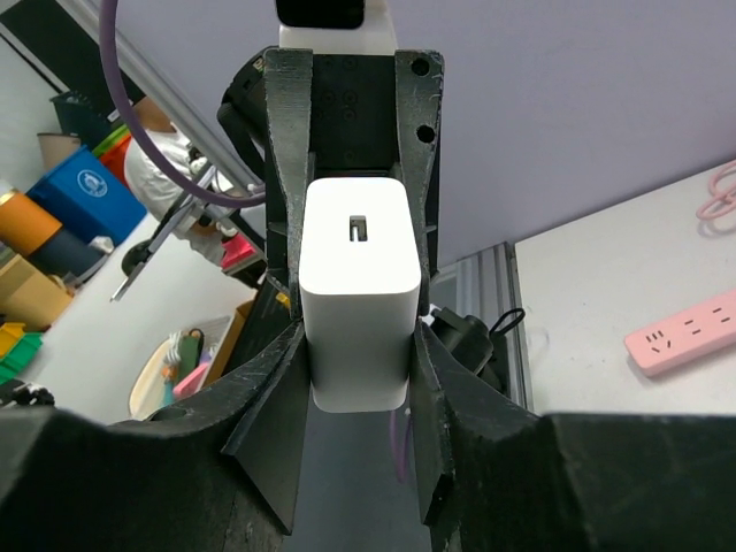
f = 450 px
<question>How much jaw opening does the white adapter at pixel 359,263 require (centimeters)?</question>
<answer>Approx. 2.9 cm</answer>
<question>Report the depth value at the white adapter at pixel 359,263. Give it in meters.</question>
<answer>Approx. 0.116 m</answer>
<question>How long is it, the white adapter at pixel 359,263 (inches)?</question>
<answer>Approx. 2.9 in</answer>
